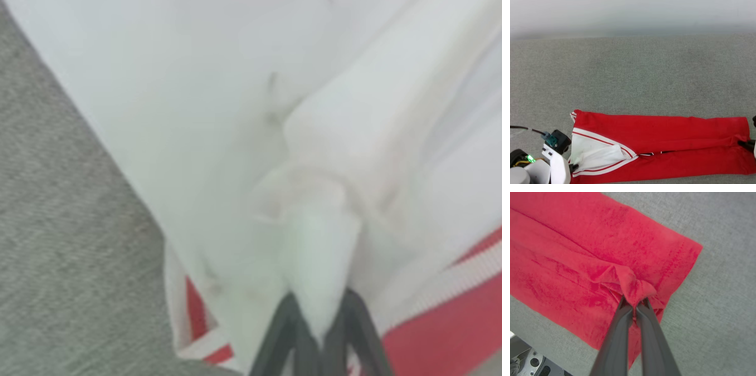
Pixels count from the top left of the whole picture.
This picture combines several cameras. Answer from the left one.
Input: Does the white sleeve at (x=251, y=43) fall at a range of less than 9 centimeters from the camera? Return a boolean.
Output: False
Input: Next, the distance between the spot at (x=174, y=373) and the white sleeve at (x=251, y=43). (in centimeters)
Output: Around 7.6 centimeters.
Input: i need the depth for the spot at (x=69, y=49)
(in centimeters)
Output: Depth: 14.1 centimeters.
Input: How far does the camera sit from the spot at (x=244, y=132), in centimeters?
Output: 13.5 centimeters, roughly.
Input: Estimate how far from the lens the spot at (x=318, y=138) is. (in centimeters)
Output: It's about 12.2 centimeters away.
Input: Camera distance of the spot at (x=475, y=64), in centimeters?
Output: It's roughly 12.0 centimeters from the lens.
